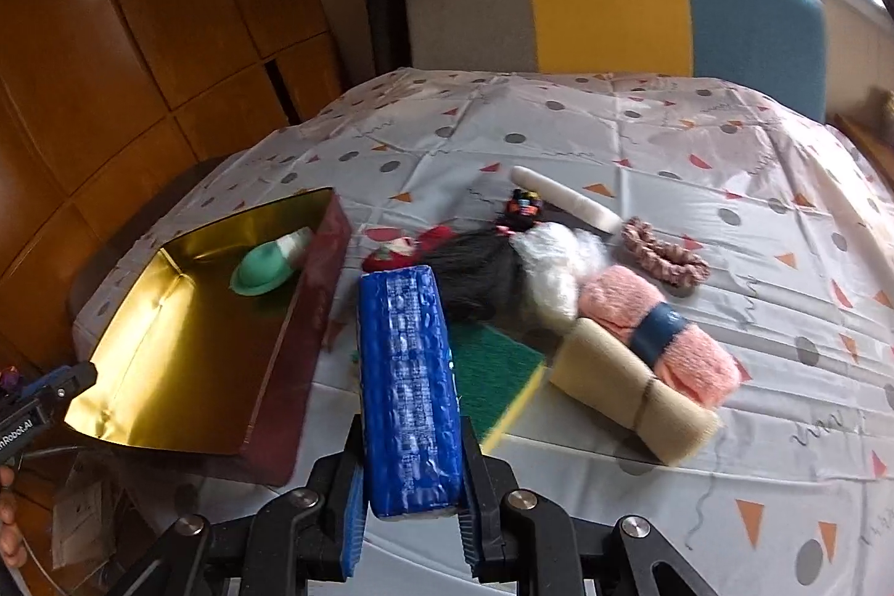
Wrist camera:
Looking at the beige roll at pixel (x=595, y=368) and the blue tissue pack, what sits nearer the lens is the blue tissue pack.
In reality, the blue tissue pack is 2.5 centimeters wide.
